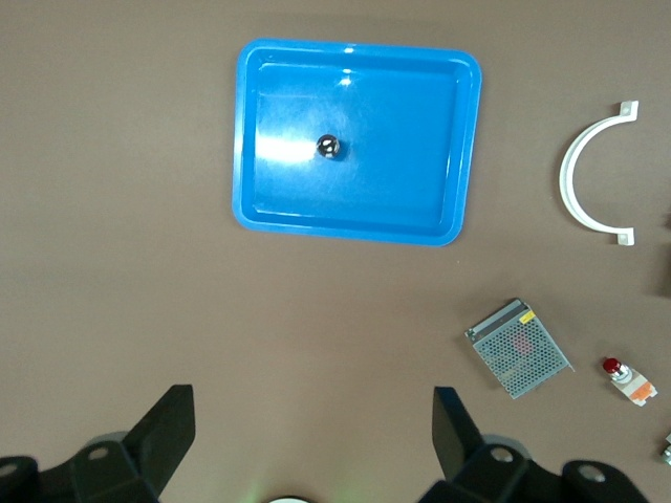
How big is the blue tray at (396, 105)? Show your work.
Physical size ≈ 33.0 cm
Opposite edges: (235, 131), (470, 150)
Size in the image = √((470 − 235)² + (150 − 131)²) = 236 px
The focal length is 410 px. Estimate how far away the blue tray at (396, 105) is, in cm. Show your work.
Distance = focal length × physical size ÷ size in the image = 410 × 33.0 ÷ 236 = 57.3 cm
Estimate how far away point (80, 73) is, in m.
0.60
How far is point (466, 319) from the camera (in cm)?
63.1
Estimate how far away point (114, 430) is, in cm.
70.7
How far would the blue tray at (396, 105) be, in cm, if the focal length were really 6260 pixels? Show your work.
Distance = focal length × physical size ÷ size in the image = 6260 × 33.0 ÷ 236 = 875.3 cm
